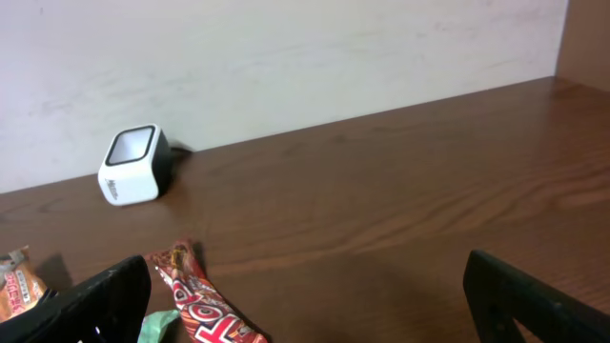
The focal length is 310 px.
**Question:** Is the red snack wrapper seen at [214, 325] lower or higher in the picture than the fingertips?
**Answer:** The red snack wrapper seen at [214, 325] is lower in the picture.

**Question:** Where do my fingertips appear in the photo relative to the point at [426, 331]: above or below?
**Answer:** The fingertips appear above the point at [426, 331] in the photo.

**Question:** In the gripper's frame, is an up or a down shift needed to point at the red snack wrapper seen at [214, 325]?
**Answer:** Move the gripper down.

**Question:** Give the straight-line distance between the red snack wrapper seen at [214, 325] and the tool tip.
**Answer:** My estimate: 19.0 cm.

